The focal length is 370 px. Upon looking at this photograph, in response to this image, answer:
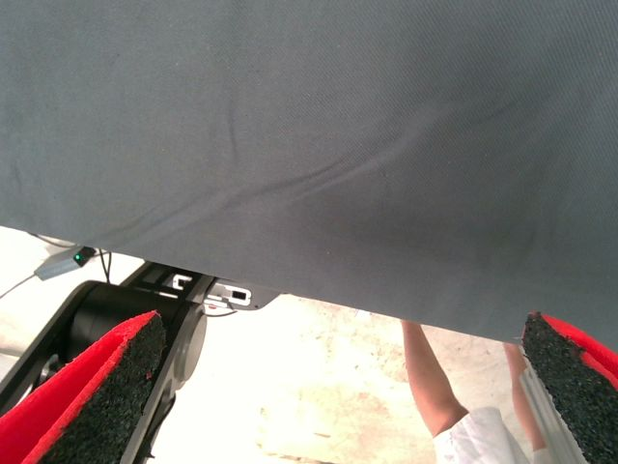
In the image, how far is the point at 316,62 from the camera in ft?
0.51

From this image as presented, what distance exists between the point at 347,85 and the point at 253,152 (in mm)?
54

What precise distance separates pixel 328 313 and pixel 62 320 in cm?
95.7

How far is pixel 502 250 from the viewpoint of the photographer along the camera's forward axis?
7.85 inches

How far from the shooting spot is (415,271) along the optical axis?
21.2 centimetres

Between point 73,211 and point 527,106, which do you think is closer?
point 527,106

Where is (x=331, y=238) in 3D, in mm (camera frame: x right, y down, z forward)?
(11, 0, 205)

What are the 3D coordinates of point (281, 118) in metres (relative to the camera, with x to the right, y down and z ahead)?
(-0.014, -0.055, 0.170)

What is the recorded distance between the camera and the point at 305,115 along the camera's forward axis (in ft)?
0.55

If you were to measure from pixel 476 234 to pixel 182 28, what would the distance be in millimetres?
169

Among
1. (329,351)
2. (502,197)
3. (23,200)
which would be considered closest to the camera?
(502,197)

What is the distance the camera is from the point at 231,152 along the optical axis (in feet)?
0.59

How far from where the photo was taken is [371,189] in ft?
0.61

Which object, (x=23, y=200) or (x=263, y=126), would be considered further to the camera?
(x=23, y=200)

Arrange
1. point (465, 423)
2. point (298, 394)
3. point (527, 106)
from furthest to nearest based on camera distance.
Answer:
point (298, 394)
point (465, 423)
point (527, 106)

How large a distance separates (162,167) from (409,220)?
130mm

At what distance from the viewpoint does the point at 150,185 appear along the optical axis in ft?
0.64

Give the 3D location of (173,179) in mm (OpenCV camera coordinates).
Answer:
(-71, -31, 191)

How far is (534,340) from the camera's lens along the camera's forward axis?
0.299 feet

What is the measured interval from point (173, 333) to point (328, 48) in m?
0.21

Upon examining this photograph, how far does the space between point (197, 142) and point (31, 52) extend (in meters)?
0.08

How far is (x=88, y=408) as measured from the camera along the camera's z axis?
6.5cm

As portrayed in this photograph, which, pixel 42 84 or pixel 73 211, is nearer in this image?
pixel 42 84
